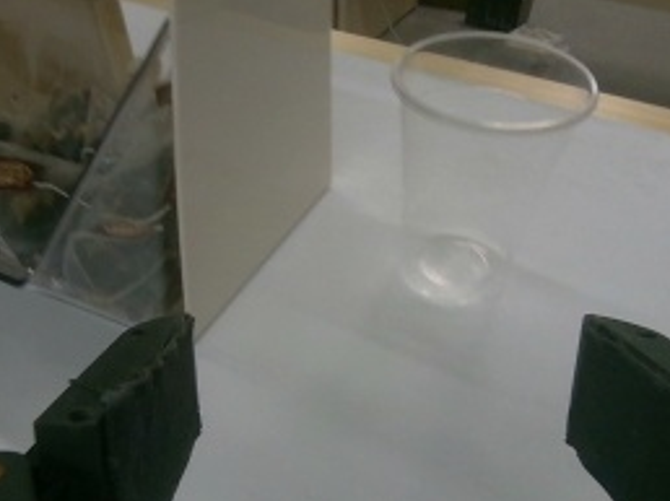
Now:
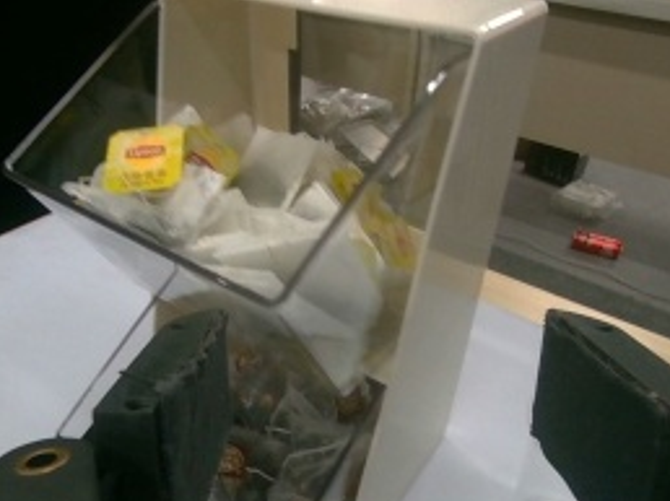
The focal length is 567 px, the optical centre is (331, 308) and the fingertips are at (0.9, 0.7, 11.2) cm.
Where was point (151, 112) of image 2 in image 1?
out of view
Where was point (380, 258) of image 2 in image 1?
out of view
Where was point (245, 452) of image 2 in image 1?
[35, 169]
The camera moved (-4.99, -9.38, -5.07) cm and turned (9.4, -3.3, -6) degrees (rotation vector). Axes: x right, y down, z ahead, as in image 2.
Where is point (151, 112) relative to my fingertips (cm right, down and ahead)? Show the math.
Same point in image 1: out of view, so can't triangulate
Estimated depth ≈ 23.9 cm
Right of the camera = (x - centre x) · depth / focal length = (151 - 331) · 23.9 / 567 = -7.6 cm
Down from the camera = (y - centre y) · depth / focal length = (112 - 308) · 23.9 / 567 = -8.3 cm
From the fingertips = (right, down, depth) - fingertips = (-7.6, -8.3, 23.9) - (0.9, 0.7, 11.2) = (-8.5, -9.0, 12.7) cm
Is that point where the fingertips would close? no
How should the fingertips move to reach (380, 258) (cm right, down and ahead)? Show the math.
Same point in image 1: out of view, so can't triangulate
Estimated depth ≈ 19.8 cm
Right of the camera = (x - centre x) · depth / focal length = (380 - 331) · 19.8 / 567 = 1.7 cm
Down from the camera = (y - centre y) · depth / focal length = (258 - 308) · 19.8 / 567 = -1.7 cm
From the fingertips = (right, down, depth) - fingertips = (1.7, -1.7, 19.8) - (0.9, 0.7, 11.2) = (0.8, -2.4, 8.6) cm
Is that point where the fingertips would close? no
